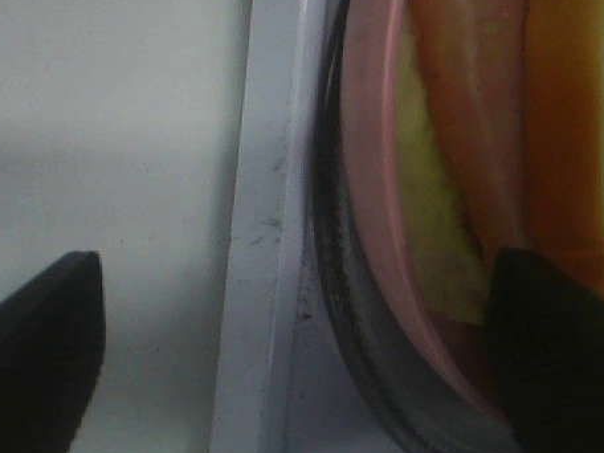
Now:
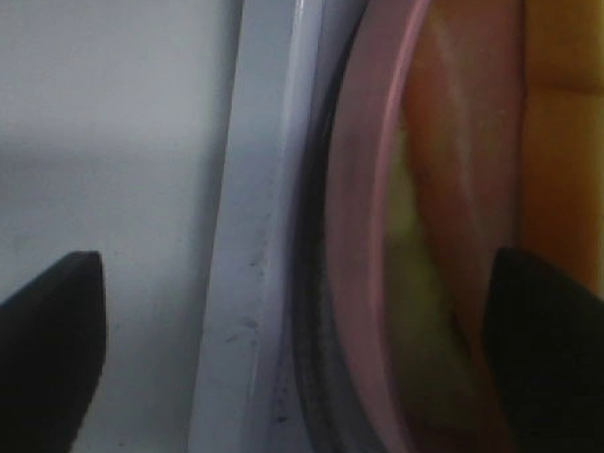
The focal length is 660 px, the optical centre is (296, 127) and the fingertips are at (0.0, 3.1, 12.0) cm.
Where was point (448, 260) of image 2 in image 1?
[458, 161]
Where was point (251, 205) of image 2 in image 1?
[271, 113]
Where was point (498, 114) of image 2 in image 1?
[503, 17]
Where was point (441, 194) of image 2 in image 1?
[450, 95]
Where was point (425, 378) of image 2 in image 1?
[440, 275]
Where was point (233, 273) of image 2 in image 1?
[257, 180]
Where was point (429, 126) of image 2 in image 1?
[437, 29]
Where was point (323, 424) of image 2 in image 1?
[346, 315]
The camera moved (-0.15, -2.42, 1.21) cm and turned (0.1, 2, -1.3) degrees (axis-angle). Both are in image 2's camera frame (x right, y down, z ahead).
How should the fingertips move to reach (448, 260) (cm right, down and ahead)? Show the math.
Match in image 1: (458, 161)
Lens distortion: small
Without the rotation = (458, 161) rotated by (-0.1, -2, 1.3) degrees = (433, 165)
Parallax in y = 165 - 260 = -95 px
Pixels from centre = 165 - 127 = 38 px
Depth = (focal length * move down - pixels from centre * move ahead) / parallax = (660 * (-2.42) - 38 * 1.21) / (-95) = (-1597.2 - 45.98) / (-95) = -1643.18 / (-95) = 17.3 cm
Right of the camera = (x - centre x) * depth / focal length = (448 - 296) * 17.3 / 660 = 4.0 cm
Down from the camera = (y - centre y) * depth / focal length = (260 - 127) * 17.3 / 660 = 3.5 cm
Offset = (right, down, depth) - fingertips = (4.0, 3.5, 17.3) - (0.0, 3.1, 12.0) = (4.0, 0.4, 5.3) cm
Between the fingers? no
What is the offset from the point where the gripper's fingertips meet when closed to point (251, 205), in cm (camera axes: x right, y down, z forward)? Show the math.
Match in image 1: (271, 113)
Lens distortion: small
Without the rotation = (271, 113) rotated by (-0.1, -2, 1.3) degrees = (248, 113)
Parallax in y = 113 - 205 = -92 px
Pixels from centre = 113 - 127 = -14 px
Depth = (focal length * move down - pixels from centre * move ahead) / parallax = (660 * (-2.42) - (-14) * 1.21) / (-92) = (-1597.2 - (-16.94)) / (-92) = -1580.26 / (-92) = 17.2 cm
Right of the camera = (x - centre x) * depth / focal length = (251 - 296) * 17.2 / 660 = -1.2 cm
Down from the camera = (y - centre y) * depth / focal length = (205 - 127) * 17.2 / 660 = 2.0 cm
Offset = (right, down, depth) - fingertips = (-1.2, 2.0, 17.2) - (0.0, 3.1, 12.0) = (-1.2, -1.1, 5.2) cm
Between the fingers? no
